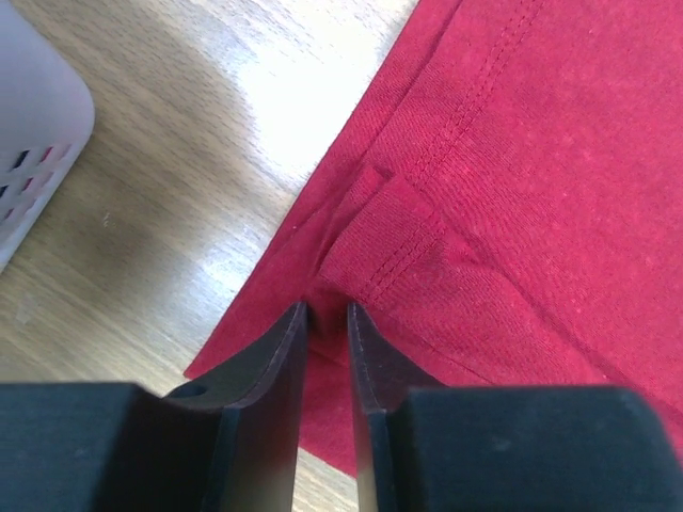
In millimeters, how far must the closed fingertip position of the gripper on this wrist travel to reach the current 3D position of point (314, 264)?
20

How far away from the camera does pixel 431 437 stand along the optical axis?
31 millimetres

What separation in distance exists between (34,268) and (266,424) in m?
0.139

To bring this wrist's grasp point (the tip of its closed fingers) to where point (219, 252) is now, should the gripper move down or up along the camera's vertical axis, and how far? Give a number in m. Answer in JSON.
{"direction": "up", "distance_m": 0.022}

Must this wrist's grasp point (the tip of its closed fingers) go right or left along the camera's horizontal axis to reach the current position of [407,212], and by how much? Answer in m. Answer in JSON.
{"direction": "right", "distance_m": 0.029}

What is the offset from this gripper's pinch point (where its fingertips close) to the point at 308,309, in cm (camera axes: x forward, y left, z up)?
(0.5, 0.7, 0.1)

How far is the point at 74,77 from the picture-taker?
0.412 feet

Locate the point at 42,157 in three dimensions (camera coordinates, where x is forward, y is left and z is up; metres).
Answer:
(0.113, 0.083, 0.028)

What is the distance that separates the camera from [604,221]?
0.155 metres

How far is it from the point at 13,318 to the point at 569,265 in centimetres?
21.5

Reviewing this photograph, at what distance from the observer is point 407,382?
0.080 metres

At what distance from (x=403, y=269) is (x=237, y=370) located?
0.085 m

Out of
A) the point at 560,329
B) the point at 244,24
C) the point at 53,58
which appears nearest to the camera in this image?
the point at 53,58

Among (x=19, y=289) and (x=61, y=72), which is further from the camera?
(x=19, y=289)

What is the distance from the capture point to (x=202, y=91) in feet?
0.479

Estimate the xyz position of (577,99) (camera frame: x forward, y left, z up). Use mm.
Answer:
(147, -83, 57)

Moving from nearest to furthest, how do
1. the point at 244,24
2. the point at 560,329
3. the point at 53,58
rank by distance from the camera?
the point at 53,58, the point at 244,24, the point at 560,329

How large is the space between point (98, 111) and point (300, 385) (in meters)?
0.120

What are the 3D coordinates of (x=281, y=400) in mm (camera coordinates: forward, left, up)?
(84, 13, -28)

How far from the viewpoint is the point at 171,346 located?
6.40 inches

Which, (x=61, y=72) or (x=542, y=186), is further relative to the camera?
(x=542, y=186)

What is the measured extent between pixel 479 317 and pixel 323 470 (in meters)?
0.090

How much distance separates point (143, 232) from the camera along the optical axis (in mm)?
155

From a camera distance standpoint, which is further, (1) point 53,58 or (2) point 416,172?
(2) point 416,172

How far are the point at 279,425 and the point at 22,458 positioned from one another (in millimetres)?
54

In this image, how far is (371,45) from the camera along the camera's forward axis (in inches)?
5.67

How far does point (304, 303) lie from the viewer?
0.150 metres
